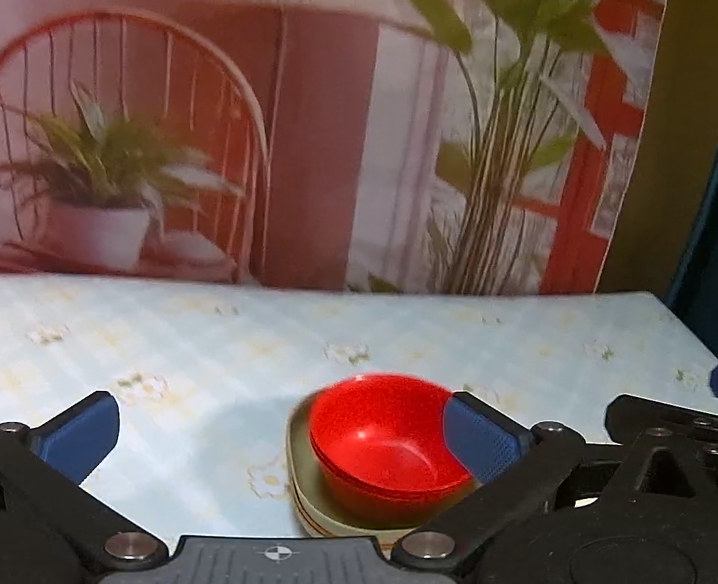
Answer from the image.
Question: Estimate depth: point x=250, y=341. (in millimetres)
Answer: 480 millimetres

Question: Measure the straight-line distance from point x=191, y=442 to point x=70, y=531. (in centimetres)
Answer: 32.2 centimetres

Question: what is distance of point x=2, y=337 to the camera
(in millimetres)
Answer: 409 millimetres

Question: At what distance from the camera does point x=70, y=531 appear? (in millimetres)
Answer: 57 millimetres

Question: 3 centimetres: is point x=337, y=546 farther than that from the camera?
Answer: Yes

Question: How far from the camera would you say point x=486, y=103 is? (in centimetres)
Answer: 54.3 centimetres

